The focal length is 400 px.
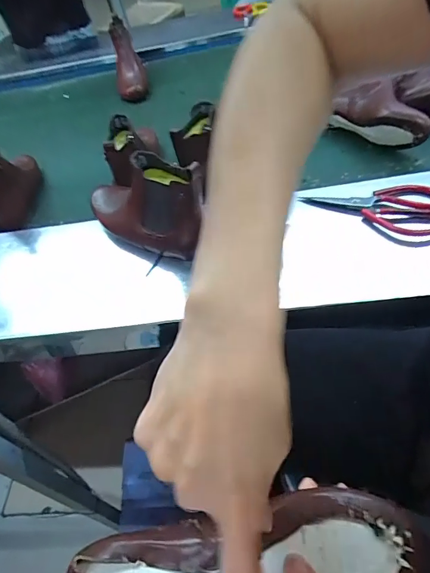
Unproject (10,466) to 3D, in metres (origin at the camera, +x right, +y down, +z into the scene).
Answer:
(-0.292, 0.256, 0.563)

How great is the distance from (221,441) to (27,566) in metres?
1.213

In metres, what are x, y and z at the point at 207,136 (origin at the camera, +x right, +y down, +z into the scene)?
(-0.012, -0.241, 0.636)

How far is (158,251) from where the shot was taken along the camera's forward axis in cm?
59.6

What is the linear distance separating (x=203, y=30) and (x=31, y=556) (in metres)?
1.518

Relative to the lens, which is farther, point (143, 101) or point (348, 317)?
point (143, 101)

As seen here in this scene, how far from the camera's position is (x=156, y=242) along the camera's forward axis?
1.898ft

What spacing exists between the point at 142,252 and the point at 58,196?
1.302 ft

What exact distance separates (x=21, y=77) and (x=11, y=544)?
1.379 meters

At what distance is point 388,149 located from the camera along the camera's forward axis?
0.700 meters

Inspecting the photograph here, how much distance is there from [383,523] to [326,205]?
1.442 ft

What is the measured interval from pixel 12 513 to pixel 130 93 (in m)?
1.242

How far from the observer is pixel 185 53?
1.131 meters

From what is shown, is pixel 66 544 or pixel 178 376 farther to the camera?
pixel 66 544

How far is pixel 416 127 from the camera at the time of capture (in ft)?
2.097

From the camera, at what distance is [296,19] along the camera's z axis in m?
0.227

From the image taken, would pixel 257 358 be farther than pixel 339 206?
No

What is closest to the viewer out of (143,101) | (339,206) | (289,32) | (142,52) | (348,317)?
(289,32)

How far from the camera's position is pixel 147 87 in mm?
1002

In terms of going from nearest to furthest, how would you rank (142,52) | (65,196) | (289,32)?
(289,32) < (65,196) < (142,52)

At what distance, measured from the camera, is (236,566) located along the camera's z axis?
0.183m

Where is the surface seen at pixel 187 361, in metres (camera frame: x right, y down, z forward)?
(-0.013, 0.036, 0.192)

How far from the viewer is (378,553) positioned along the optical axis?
24.6 centimetres
